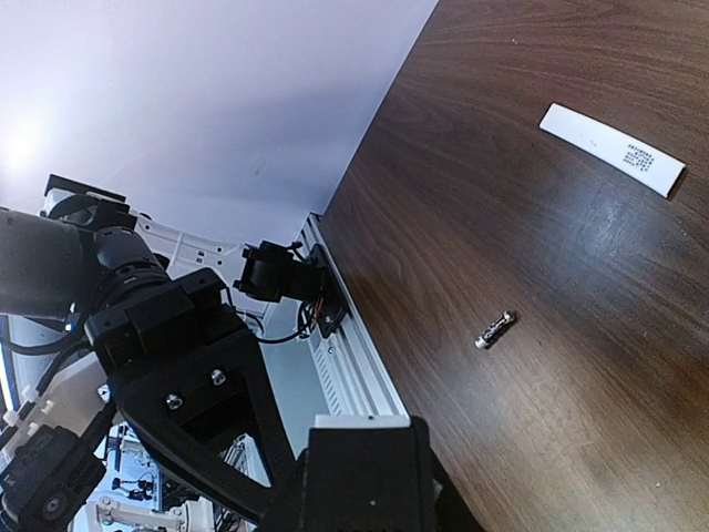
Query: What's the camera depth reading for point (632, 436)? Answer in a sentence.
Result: It's roughly 180 millimetres from the lens.
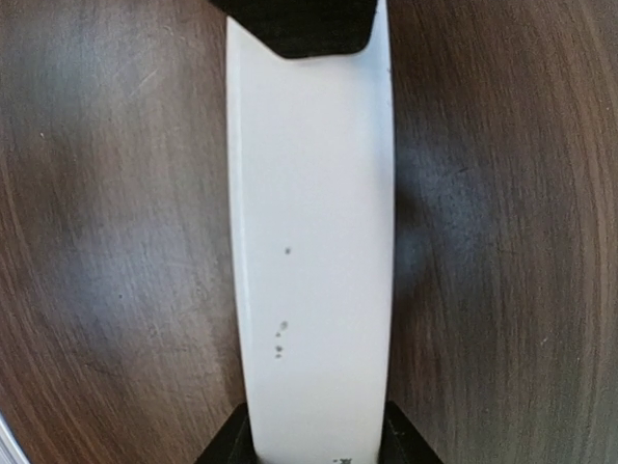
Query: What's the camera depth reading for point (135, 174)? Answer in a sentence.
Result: It's roughly 83 millimetres from the lens.
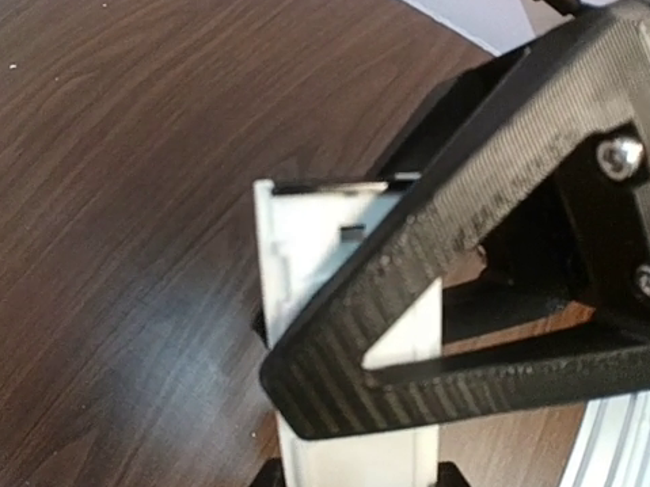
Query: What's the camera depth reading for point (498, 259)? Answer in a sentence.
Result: It's roughly 108 millimetres from the lens.
